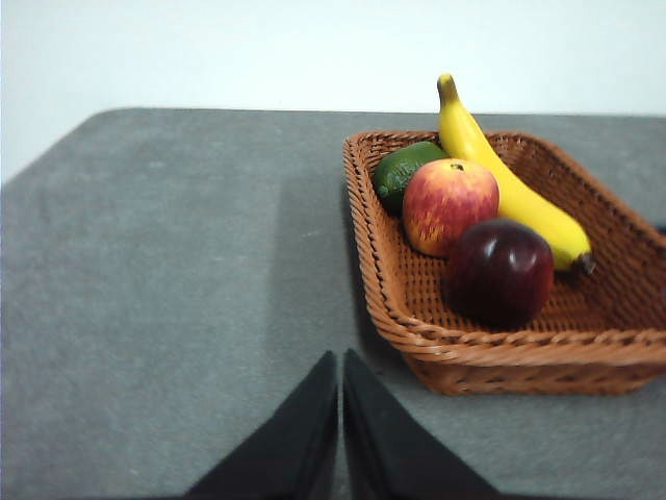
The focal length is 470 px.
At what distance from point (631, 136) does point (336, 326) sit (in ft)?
1.885

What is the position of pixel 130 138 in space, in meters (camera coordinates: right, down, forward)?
(-0.254, -0.136, 0.575)

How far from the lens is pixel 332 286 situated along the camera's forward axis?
34.3cm

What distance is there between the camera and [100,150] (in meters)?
0.538

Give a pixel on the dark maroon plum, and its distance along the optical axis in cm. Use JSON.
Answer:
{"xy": [500, 269], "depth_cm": 27.0}

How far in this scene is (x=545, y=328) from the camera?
0.978 ft

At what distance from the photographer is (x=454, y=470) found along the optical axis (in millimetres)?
72

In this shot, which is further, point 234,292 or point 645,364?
point 234,292

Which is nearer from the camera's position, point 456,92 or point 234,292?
point 234,292

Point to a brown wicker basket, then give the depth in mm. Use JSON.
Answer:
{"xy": [416, 325], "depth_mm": 219}

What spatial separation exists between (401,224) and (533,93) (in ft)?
1.459

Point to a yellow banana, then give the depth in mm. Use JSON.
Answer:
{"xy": [506, 190], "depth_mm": 371}

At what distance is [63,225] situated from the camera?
15.57 inches

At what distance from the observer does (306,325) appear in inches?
12.10

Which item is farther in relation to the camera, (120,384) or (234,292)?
(234,292)

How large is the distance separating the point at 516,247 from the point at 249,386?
0.171 m

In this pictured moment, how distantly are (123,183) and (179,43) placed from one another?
0.264m

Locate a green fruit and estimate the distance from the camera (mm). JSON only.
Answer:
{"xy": [405, 168], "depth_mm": 384}

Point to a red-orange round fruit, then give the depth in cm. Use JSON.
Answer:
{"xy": [451, 204], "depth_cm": 32.5}

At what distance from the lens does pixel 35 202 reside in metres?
0.427

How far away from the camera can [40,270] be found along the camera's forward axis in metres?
0.342

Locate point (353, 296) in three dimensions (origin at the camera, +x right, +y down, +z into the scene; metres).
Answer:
(0.009, 0.032, 0.335)
